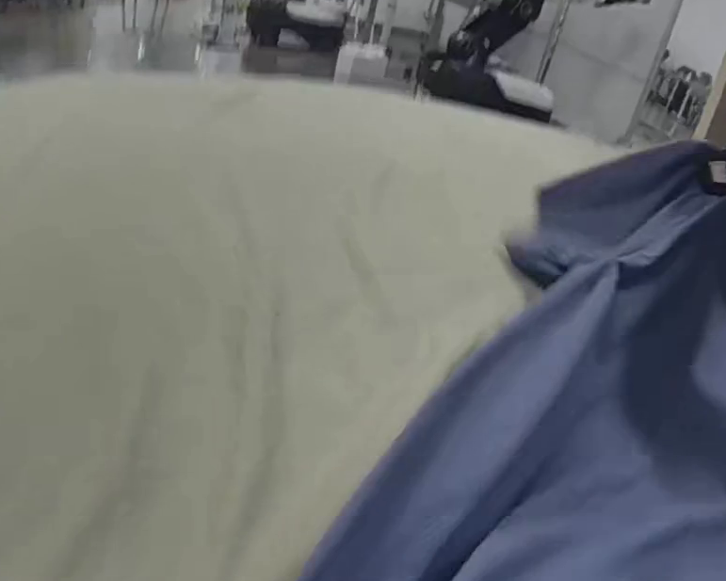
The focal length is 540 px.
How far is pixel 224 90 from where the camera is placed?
860mm

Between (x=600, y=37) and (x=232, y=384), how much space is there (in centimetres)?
355.5

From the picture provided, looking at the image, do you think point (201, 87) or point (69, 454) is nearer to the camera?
point (69, 454)

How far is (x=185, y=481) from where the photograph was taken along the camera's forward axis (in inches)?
9.54

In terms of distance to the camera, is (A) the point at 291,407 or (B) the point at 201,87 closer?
(A) the point at 291,407

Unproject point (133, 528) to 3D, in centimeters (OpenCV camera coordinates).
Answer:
(-10.6, 10.8, 21.3)

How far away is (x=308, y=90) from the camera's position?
0.951 meters

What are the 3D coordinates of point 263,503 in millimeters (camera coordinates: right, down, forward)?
(-48, 103, 243)

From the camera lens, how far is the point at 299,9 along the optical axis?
3634 mm

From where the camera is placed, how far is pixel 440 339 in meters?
0.389

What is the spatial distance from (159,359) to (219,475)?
9.5 centimetres

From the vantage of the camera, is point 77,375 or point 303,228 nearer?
point 77,375

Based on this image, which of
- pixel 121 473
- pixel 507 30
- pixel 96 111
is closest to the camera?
pixel 121 473

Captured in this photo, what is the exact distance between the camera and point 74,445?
0.242 m

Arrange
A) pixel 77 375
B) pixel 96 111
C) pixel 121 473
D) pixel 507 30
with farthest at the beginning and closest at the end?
pixel 507 30 → pixel 96 111 → pixel 77 375 → pixel 121 473

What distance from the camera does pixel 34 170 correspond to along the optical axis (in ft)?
1.653

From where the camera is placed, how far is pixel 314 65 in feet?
11.681

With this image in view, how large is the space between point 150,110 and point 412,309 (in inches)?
21.29

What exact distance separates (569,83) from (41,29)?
4451 mm

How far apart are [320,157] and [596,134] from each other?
300.1 cm

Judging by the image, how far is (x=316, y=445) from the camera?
11.05 inches

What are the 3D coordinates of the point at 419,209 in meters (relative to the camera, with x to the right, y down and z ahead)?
(0.061, -0.089, 0.580)

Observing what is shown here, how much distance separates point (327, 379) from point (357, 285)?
0.377 ft
